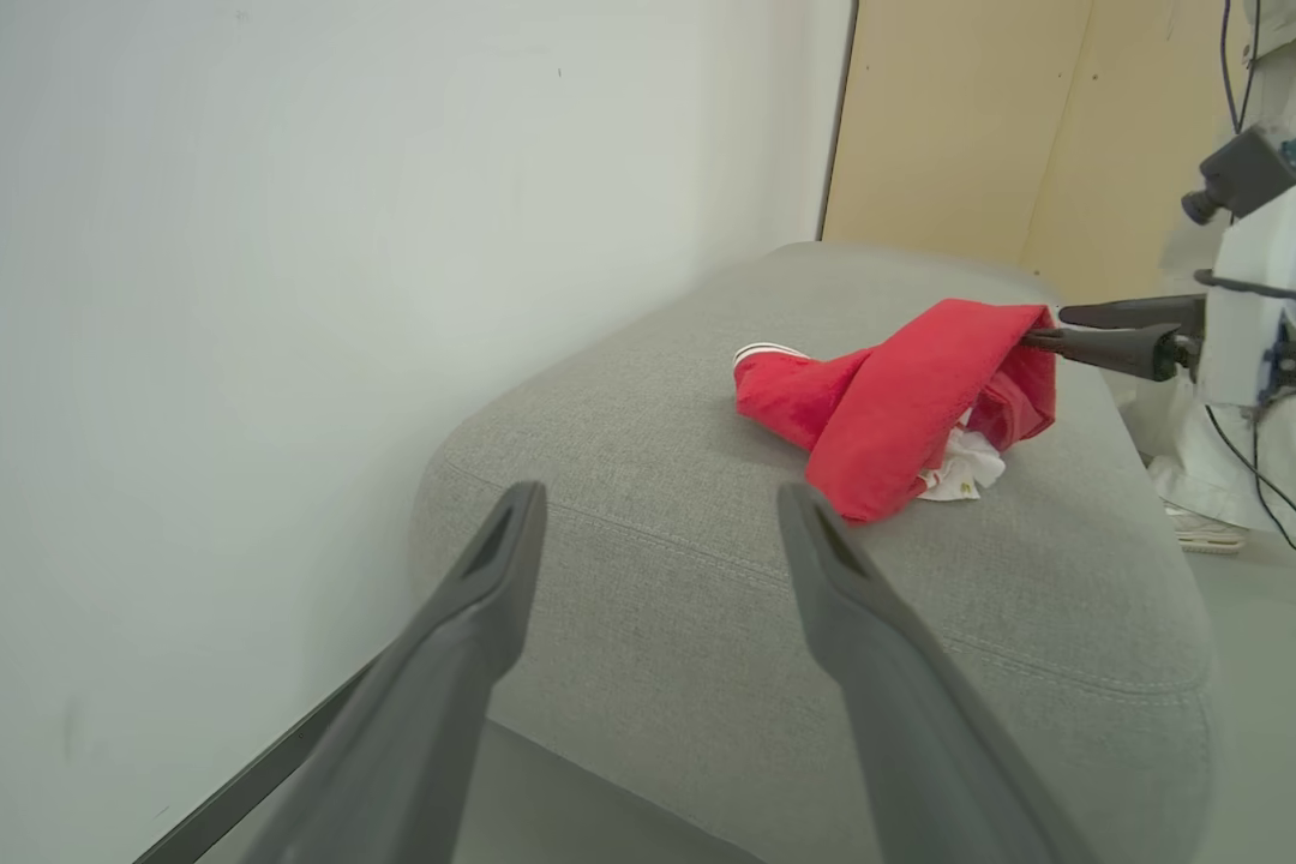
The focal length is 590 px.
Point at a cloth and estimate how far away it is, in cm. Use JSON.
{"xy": [869, 409], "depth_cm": 33.4}
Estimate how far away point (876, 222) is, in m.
1.52
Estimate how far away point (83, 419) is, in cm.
32.1
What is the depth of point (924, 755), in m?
0.06
